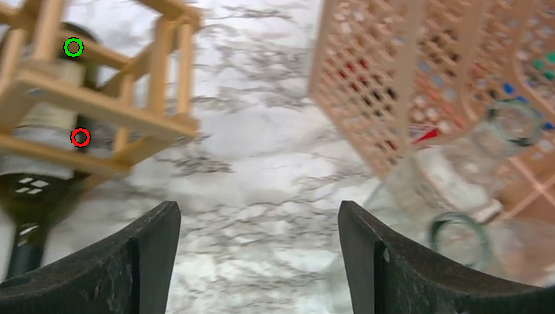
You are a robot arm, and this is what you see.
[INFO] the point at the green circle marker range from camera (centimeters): 37
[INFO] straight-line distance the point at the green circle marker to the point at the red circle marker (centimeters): 9
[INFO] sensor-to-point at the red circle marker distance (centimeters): 38
